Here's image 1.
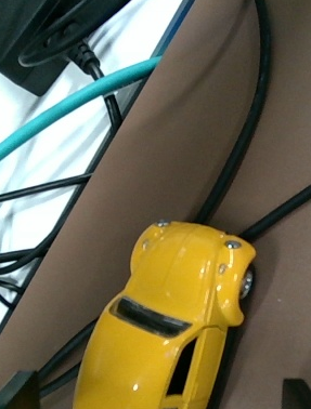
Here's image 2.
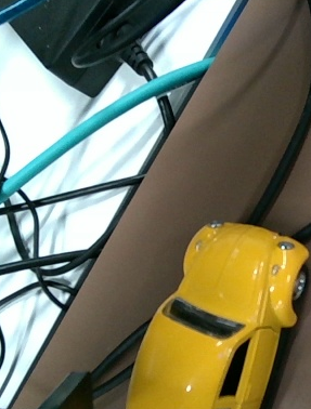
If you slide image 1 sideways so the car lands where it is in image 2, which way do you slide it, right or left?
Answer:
right
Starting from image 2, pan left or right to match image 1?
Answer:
right
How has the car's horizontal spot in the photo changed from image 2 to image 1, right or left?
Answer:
left
